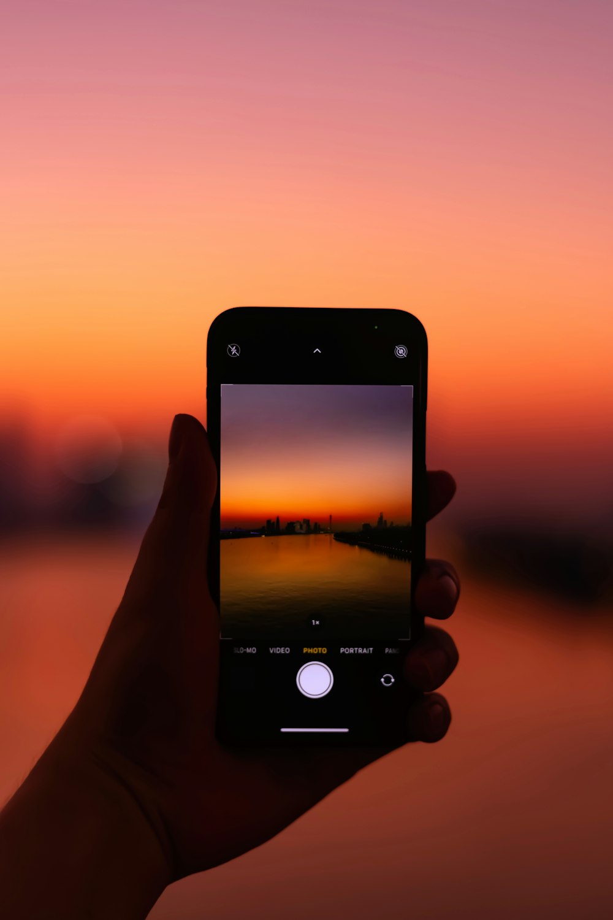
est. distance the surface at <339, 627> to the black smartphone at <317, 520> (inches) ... 1.5
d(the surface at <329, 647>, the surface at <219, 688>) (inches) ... 1.5
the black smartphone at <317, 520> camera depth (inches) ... 11.9
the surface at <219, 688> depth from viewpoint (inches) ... 11.4
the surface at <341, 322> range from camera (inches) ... 11.8
